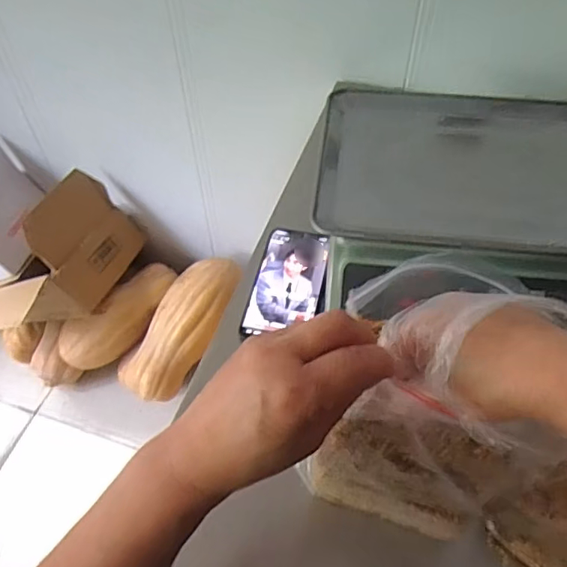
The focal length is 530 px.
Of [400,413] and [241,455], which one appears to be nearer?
[241,455]

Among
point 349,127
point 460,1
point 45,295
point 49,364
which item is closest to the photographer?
point 349,127

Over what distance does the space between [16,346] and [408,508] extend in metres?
1.261

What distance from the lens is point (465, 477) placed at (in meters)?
0.354

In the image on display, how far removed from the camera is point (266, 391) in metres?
0.237

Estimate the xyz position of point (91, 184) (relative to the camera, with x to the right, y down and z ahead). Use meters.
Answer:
(-0.437, -0.226, 1.207)

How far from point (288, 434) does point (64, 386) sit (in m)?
1.300

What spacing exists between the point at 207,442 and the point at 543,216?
425 mm

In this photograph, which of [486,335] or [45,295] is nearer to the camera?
[486,335]

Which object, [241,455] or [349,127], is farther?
[349,127]

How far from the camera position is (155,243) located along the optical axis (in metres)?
1.333

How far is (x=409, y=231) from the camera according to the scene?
528 millimetres

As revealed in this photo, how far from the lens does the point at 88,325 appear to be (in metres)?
1.239

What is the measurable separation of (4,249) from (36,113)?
0.327 metres

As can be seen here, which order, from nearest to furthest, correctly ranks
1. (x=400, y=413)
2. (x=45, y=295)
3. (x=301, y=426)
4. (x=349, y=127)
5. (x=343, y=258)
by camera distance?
(x=301, y=426) < (x=400, y=413) < (x=343, y=258) < (x=349, y=127) < (x=45, y=295)

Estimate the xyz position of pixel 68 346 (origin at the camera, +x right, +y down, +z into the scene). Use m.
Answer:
(-0.503, 0.148, 1.244)

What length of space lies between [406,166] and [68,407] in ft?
3.784

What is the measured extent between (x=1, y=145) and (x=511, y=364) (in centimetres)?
129.0

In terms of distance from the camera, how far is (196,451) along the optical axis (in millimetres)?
253

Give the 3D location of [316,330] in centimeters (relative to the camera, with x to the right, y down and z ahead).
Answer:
(1.6, 2.2, 25.3)

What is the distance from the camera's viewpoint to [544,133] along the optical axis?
596 mm

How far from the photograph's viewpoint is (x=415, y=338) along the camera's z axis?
10.87 inches

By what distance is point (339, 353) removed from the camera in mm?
250
